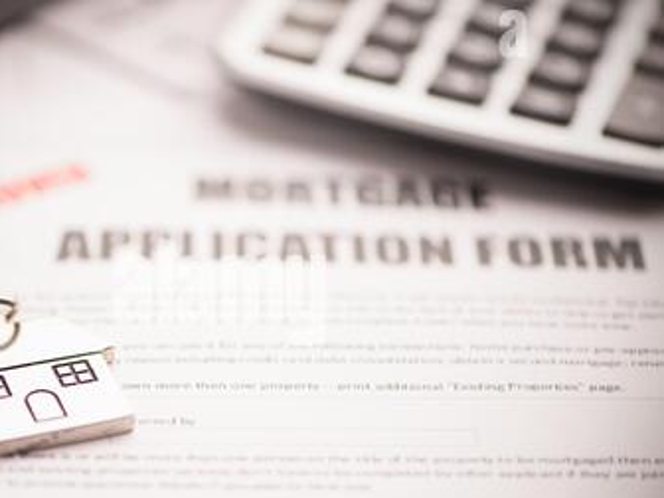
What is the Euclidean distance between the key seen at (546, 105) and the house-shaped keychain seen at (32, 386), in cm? 12.0 centimetres
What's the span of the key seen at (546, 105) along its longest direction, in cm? 1.2 centimetres
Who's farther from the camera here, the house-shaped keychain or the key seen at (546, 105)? the key
